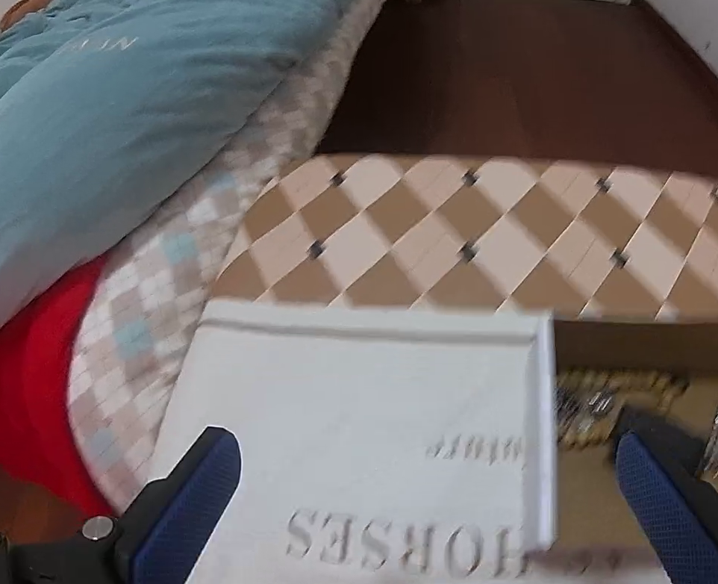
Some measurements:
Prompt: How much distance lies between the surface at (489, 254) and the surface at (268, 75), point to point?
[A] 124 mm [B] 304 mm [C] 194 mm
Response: B

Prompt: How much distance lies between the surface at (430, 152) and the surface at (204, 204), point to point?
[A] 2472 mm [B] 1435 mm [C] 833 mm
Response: C

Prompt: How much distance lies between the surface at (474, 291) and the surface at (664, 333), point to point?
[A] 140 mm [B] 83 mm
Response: A

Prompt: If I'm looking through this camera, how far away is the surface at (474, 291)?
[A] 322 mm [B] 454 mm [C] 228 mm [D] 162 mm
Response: A

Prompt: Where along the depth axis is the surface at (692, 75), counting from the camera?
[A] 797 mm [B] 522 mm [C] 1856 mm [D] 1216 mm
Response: D

